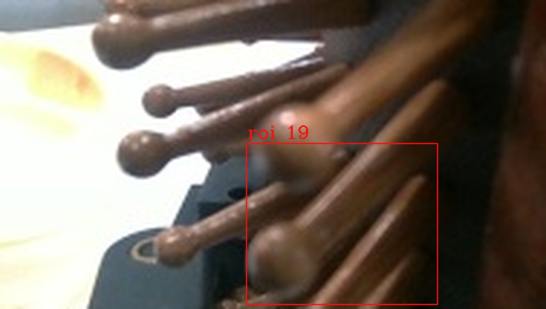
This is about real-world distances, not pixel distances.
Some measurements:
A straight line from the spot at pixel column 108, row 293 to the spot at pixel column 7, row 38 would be 8.3 inches long.
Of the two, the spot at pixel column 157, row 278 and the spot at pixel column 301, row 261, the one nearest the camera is the spot at pixel column 301, row 261.
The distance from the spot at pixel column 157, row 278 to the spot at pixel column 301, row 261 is 1.1 inches.
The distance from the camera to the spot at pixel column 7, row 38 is 10.1 inches.
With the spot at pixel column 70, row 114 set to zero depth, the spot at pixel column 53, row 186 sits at -1.7 inches.
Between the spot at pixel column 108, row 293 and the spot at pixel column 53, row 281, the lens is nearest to the spot at pixel column 108, row 293.
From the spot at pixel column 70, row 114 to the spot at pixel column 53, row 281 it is 2.5 inches.
